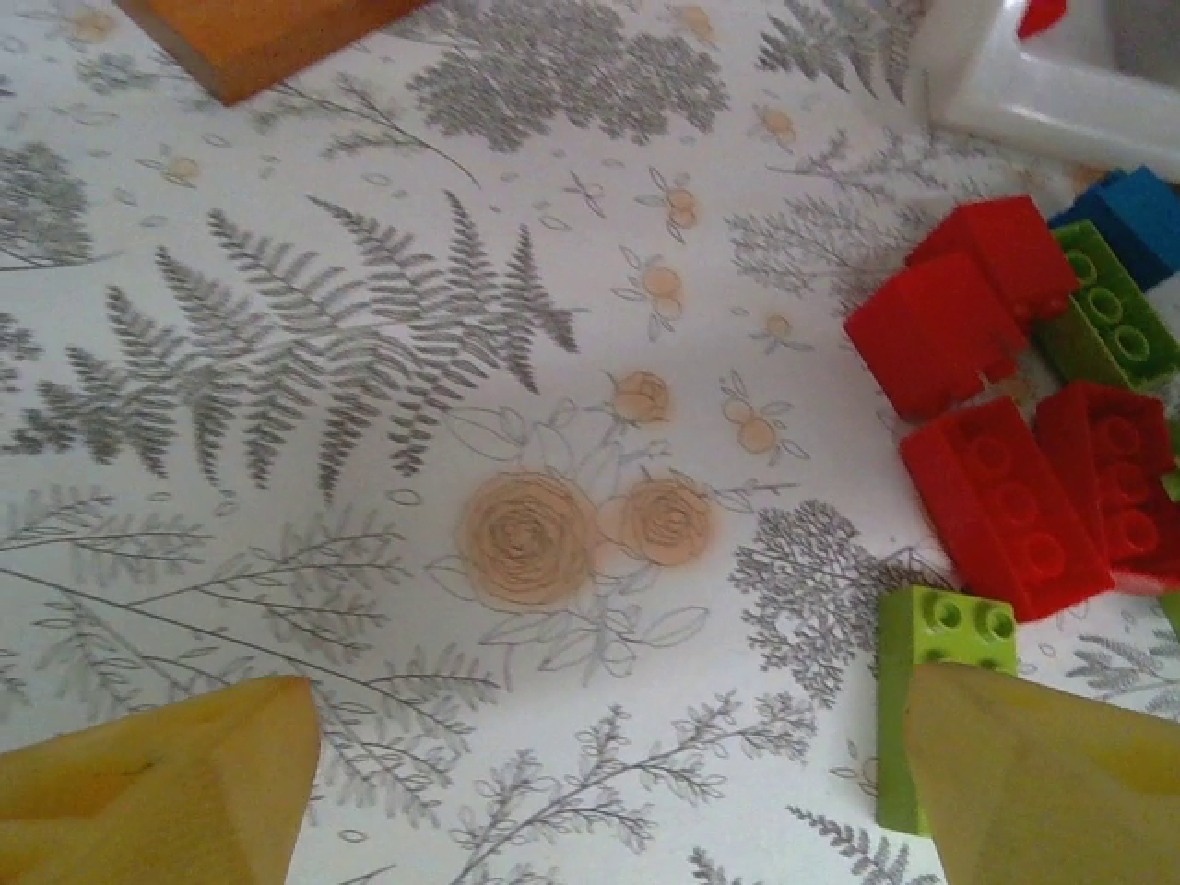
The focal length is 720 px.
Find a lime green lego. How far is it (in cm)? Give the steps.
Pixel: (1112, 340)
Edge pixels: (1046, 351), (1137, 286)
Size in pixels = sqrt((1137 - 1046)^2 + (351 - 286)^2) = 112 px
Actual size ≈ 3.9 cm
Depth = focal length * actual size / size in pixels = 720 * 3.9 / 112 = 25.1 cm
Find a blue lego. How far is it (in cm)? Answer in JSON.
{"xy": [1132, 207], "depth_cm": 25.6}
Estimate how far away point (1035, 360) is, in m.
0.263
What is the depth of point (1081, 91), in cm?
26.1
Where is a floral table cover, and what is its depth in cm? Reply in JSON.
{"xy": [439, 391], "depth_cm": 21.4}
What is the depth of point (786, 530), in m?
0.219
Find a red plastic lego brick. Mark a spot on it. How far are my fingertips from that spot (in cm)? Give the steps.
Where the fingertips would meet: pixel (610, 706), depth ≈ 9.4 cm
Red plastic lego brick: pixel (1002, 511), depth ≈ 21.1 cm
Ahead = object depth - fingertip depth = 21.1 - 9.4 = 11.7 cm
Right of the fingertips ≈ 11.8 cm
Down from the fingertips ≈ -1.4 cm
Straight-line distance = sqrt(ahead^2 + right^2 + down^2) = sqrt(11.7^2 + 11.8^2 + (-1.4)^2) = 16.7 cm
